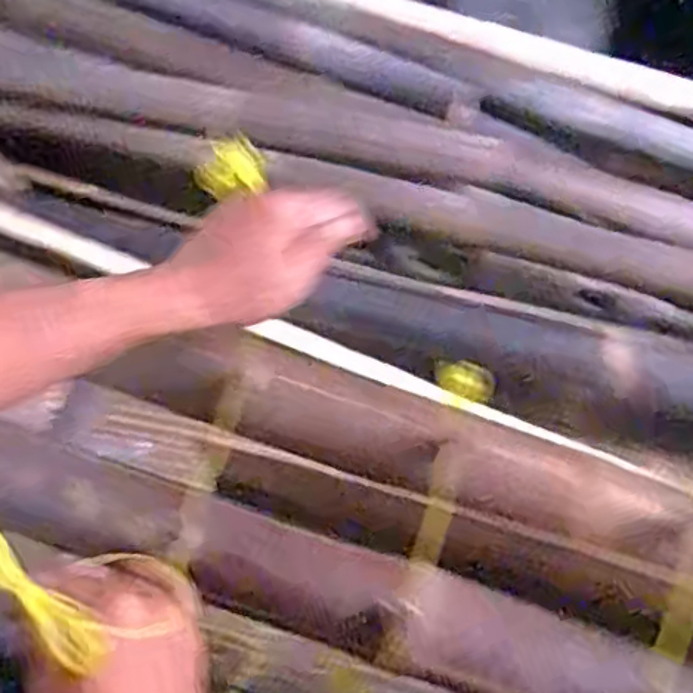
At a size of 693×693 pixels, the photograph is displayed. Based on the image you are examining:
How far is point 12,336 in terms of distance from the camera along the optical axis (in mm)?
459

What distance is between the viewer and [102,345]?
48.7 cm

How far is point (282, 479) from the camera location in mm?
552

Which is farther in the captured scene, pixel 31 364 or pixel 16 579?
pixel 31 364

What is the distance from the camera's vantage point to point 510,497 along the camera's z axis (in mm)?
540

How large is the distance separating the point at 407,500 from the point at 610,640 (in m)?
0.157

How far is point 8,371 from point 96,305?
0.197 ft

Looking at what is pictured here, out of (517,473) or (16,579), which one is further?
(517,473)

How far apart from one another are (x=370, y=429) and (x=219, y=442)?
0.327 ft

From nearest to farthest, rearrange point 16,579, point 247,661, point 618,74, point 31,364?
point 16,579
point 31,364
point 247,661
point 618,74

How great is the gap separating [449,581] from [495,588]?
0.101 ft

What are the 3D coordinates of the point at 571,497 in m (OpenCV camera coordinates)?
(0.142, 0.096, 0.541)

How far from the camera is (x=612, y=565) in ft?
1.721

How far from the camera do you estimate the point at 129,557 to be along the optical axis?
0.514 meters

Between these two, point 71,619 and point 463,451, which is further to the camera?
point 463,451

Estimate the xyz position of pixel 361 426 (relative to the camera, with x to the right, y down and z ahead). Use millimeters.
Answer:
(10, 53, 565)

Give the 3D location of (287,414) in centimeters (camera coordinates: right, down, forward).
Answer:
(-3.9, 4.5, 56.7)

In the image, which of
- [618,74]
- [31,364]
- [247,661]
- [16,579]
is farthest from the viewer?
[618,74]

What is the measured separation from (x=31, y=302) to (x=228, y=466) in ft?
0.543

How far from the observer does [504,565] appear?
54.3 cm

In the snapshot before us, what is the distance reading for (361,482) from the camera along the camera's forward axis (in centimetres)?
54.6

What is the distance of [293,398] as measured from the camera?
1.869 feet
